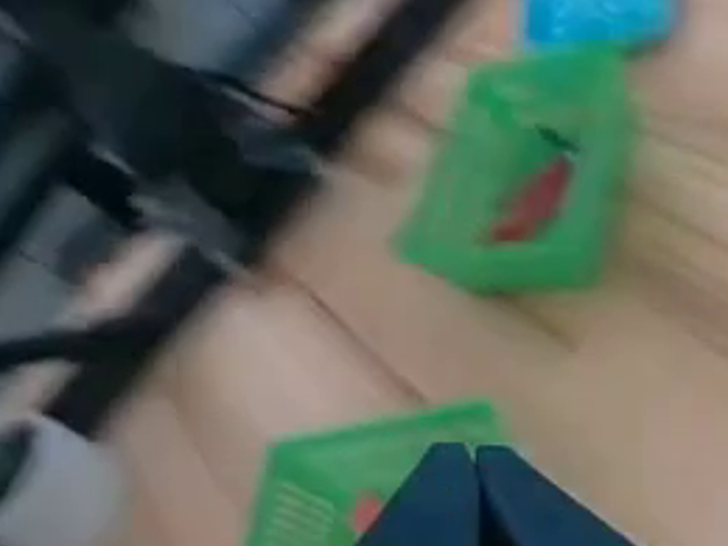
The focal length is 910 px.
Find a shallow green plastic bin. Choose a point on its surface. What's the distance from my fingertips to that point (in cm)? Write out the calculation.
Where the fingertips would meet: pixel (477, 479), depth ≈ 10.9 cm
Shallow green plastic bin: pixel (558, 91), depth ≈ 57.2 cm
Ahead = object depth − fingertip depth = 57.2 − 10.9 = 46.3 cm
Right of the fingertips ≈ 9.6 cm
Down from the fingertips ≈ -16.6 cm
Total distance = √(ahead² + right² + down²) = √(46.3² + 9.6² + (-16.6)²) = 50.1 cm
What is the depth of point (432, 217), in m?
0.556
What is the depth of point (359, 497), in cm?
52.4
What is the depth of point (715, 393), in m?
0.430
